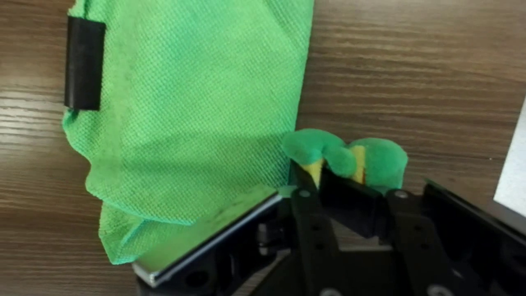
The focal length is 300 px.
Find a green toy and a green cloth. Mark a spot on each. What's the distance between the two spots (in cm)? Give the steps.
Green toy: at (370, 160), depth ≈ 14.6 cm
Green cloth: at (178, 142), depth ≈ 16.7 cm
Offset across the image ≈ 9.9 cm
Depth offset = 16.7 - 14.6 = 2.1 cm
Straight-line distance = sqrt(offset across the image^2 + depth offset^2) = sqrt(9.9^2 + 2.1^2) = 10.1 cm
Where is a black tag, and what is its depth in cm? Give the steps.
Pixel: (84, 54)
Edges: (82, 109), (86, 20)
Apparent size = sqrt((86 - 82)^2 + (109 - 20)^2) = 89 px
Real size ≈ 4.9 cm
Distance from the camera = focal length * real size / apparent size = 300 * 4.9 / 89 = 16.5 cm
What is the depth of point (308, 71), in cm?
17.4
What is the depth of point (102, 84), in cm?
17.5
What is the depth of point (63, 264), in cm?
21.6
